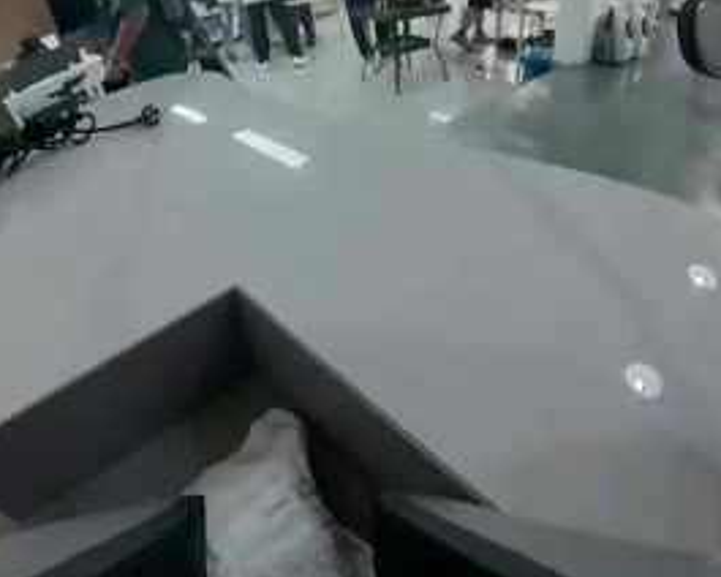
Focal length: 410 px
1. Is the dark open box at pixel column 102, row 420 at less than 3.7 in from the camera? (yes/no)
No.
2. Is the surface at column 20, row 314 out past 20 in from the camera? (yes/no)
No.
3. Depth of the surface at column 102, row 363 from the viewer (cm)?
About 13.1 cm.
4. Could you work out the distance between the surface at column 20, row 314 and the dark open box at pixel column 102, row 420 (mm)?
About 178 mm.
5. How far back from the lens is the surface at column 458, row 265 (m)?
About 0.248 m.
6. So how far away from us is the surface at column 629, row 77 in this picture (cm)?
About 274.9 cm.
